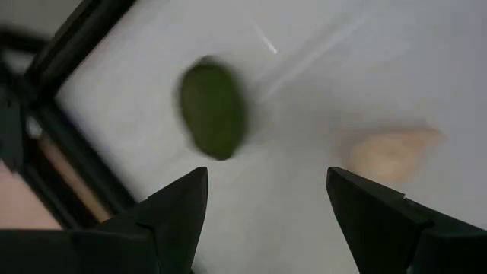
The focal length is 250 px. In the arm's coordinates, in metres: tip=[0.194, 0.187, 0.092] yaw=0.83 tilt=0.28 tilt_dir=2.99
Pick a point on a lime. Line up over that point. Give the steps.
Lime: at (211, 111)
Where the gripper would land: (276, 149)
Error right in the picture ~ -0.040 m
Error up in the picture ~ 0.031 m
Picture right, in the arm's axes = (cos(yaw), sin(yaw)) = (cos(0.83), sin(0.83)) = (0.675, 0.738)
Picture up, in the arm's axes = (-sin(yaw), cos(yaw)) = (-0.738, 0.675)
Move = error right * picture right + error up * picture up = -0.040 * (0.675, 0.738) + 0.031 * (-0.738, 0.675) = (-0.050, -0.009) m
Goal = tip + move = (0.194, 0.187) + (-0.050, -0.009) = (0.144, 0.178) m
Distance to move = sqrt((-0.050)**2 + (-0.009)**2) = 0.051 m
Lined up before moving (within 0.02 m)? 0.051 >= 0.02, so no
